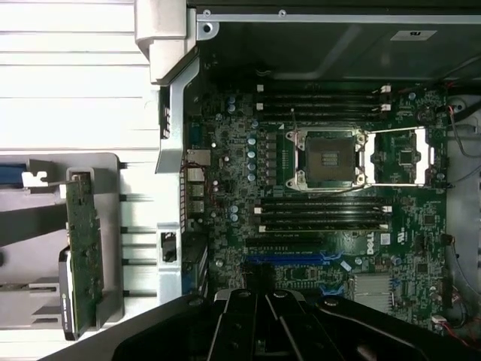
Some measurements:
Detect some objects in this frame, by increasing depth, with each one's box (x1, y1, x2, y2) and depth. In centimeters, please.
silver heatsink: [354, 274, 392, 313], 34.5 cm
metal CPU socket: [305, 136, 355, 184], 34.5 cm
green motherboard: [184, 82, 451, 328], 34.6 cm

